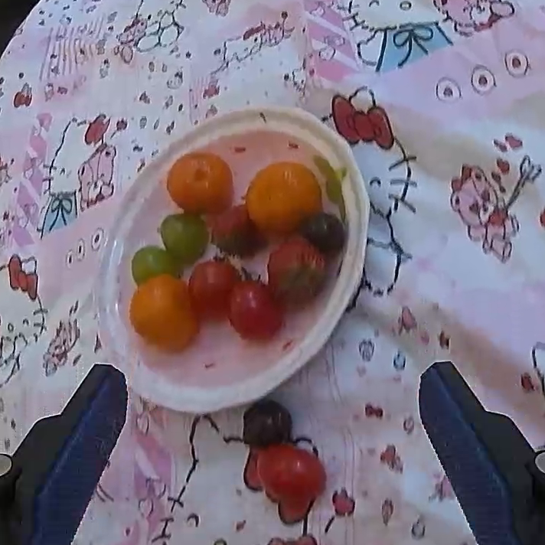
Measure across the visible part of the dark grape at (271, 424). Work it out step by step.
Physical span ≈ 2.5 cm
Edges: (243, 424), (292, 424)
Span in the image = 292 − 243 = 49 px
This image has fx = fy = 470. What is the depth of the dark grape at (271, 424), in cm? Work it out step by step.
Depth = focal length × physical span ÷ span in the image = 470 × 2.5 ÷ 49 = 24.0 cm
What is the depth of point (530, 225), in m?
0.199
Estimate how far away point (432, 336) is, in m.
0.202
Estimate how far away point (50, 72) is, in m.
0.491
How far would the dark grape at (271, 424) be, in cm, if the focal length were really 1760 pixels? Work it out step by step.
Depth = focal length × physical span ÷ span in the image = 1760 × 2.5 ÷ 49 = 89.8 cm
